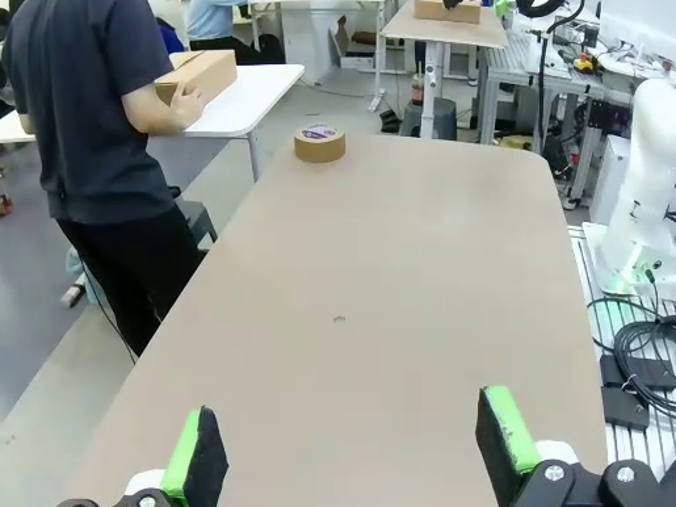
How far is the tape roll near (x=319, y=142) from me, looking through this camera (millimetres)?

In camera coordinates, the tape roll near (x=319, y=142) has a depth of 946 millimetres.

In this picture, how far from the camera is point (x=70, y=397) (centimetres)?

The camera sees point (x=70, y=397) at a depth of 152.7 centimetres.

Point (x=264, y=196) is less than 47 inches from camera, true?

yep

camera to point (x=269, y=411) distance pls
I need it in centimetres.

From the lens, point (x=269, y=411) is about 51.9 centimetres away.

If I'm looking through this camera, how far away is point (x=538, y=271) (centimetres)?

Looking through the camera, point (x=538, y=271) is about 70.2 centimetres away.

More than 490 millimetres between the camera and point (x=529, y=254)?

yep

